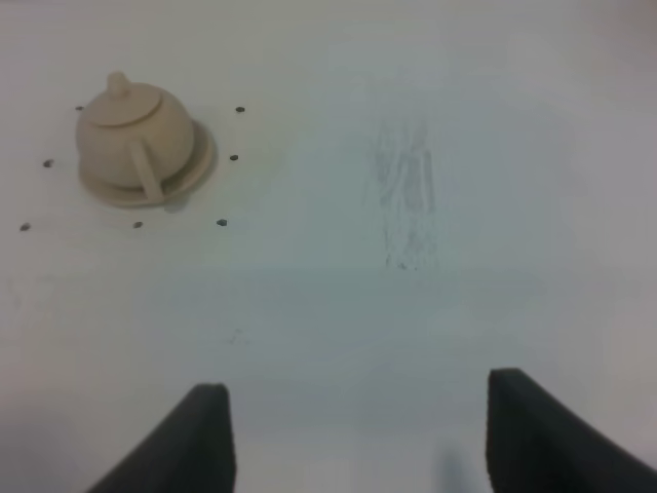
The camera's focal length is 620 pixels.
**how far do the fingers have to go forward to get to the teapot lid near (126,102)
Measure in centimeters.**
36.5 cm from the fingertips.

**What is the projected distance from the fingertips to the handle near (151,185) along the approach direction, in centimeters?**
About 34.8 cm along the axis.

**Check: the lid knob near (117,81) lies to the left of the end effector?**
Yes

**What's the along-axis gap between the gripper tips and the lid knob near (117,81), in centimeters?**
37.7 cm ahead.

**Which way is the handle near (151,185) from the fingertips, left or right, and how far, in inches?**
Around 4.9 in to the left.

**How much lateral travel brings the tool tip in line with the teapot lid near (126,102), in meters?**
About 0.139 m to the left.

